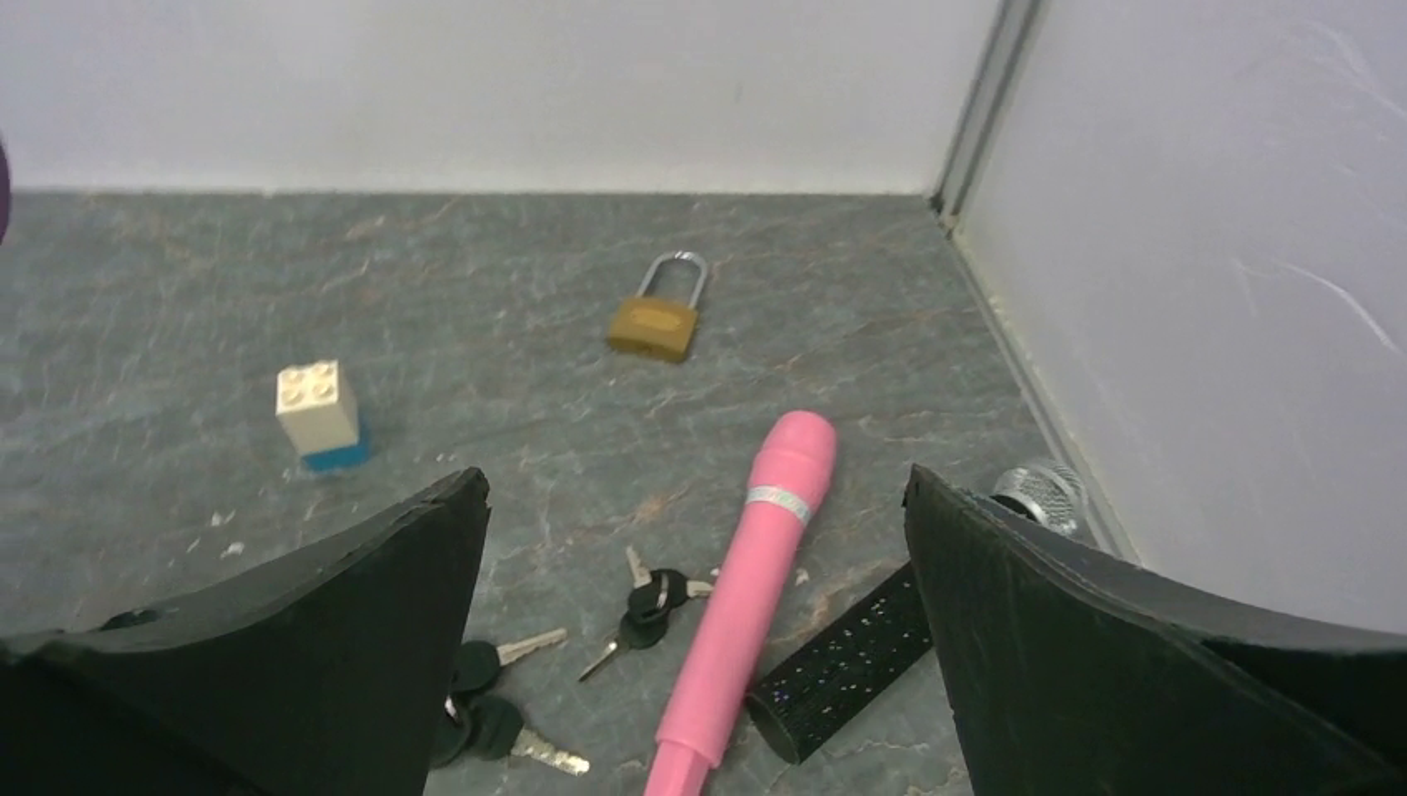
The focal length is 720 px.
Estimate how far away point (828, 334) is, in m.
0.53
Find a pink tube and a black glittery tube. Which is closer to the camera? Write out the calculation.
Pink tube: at (788, 481), depth: about 39.5 cm
Black glittery tube: at (828, 680), depth: about 32.7 cm
Compare the depths: 32.7 < 39.5
Closer: black glittery tube
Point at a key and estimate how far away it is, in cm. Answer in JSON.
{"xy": [481, 659], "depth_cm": 35.1}
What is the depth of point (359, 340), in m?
0.50
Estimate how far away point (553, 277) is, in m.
0.56
